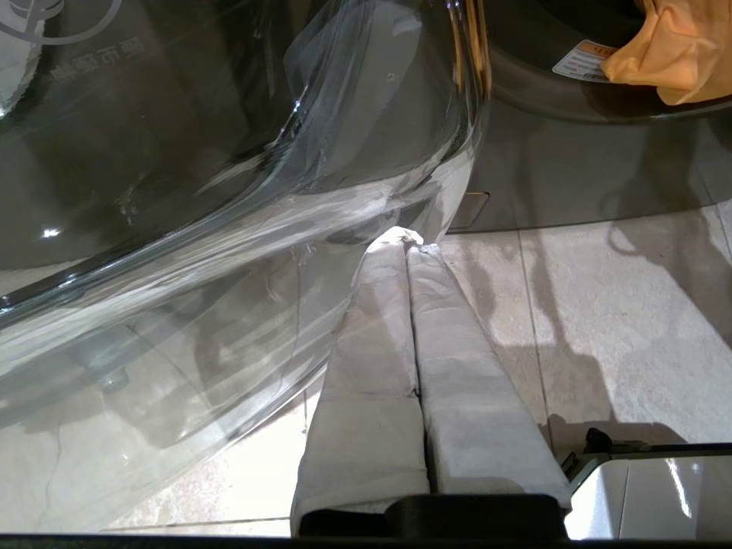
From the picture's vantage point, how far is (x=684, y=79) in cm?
42.4

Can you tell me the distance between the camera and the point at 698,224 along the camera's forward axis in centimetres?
78.7

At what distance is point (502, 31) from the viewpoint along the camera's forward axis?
1.340 feet

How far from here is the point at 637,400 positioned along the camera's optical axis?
0.69m

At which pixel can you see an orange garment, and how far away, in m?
(708, 45), 0.410 m

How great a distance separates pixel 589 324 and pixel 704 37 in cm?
42.1

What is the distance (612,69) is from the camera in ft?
1.49

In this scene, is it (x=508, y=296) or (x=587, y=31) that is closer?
(x=587, y=31)

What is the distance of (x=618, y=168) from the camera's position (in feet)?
1.95

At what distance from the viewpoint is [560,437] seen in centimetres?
67.7

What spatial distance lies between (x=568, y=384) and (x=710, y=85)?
1.361ft

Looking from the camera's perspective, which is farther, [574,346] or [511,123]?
[574,346]

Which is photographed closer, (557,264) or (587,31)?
(587,31)

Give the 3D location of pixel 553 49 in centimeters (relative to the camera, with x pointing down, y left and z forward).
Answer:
(-19.7, -16.3, 43.4)

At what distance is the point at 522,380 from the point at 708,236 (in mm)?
390

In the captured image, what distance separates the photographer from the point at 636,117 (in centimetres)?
49.2

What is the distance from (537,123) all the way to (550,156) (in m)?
0.08

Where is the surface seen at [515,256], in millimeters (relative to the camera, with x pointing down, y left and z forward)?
(-27, -225, 758)
